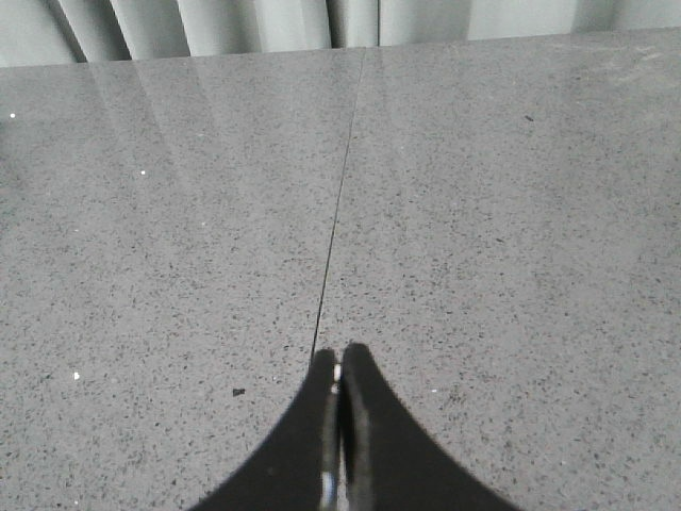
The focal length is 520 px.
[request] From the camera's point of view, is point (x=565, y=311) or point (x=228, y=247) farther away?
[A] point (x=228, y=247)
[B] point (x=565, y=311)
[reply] A
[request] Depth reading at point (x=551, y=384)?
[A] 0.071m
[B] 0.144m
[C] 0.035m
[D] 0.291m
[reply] D
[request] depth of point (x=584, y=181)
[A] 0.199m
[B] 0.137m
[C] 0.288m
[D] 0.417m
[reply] D
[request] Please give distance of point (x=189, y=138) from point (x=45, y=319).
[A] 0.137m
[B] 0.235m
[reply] B
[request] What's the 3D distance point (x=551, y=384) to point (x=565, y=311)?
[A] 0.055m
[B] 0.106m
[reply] A
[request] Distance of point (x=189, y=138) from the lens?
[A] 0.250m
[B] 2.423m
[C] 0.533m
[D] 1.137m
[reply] C
